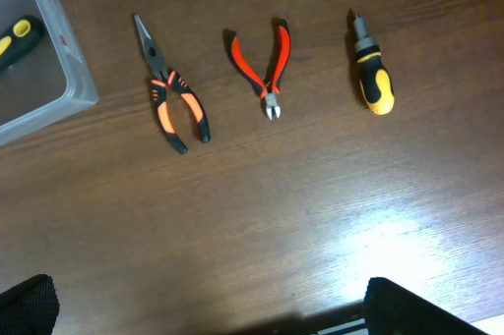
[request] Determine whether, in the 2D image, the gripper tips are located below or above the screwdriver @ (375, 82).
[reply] below
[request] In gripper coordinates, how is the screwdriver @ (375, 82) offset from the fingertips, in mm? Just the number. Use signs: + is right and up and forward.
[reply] (183, 20, 296)
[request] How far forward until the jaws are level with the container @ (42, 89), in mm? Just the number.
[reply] 321
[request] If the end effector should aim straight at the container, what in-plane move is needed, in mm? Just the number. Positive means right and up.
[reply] (-205, 7)
